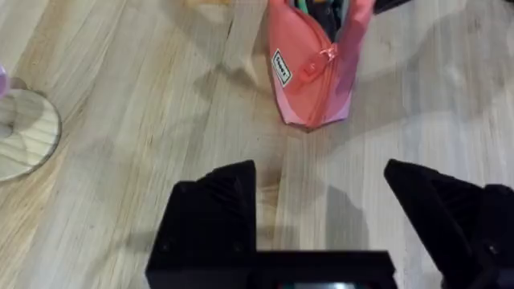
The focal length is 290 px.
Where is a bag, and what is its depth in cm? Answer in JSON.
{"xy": [313, 63], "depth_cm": 27.4}
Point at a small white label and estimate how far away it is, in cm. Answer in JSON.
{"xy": [284, 75], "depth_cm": 31.5}
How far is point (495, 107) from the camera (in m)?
0.368
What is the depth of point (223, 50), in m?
0.364
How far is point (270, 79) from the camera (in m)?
0.356
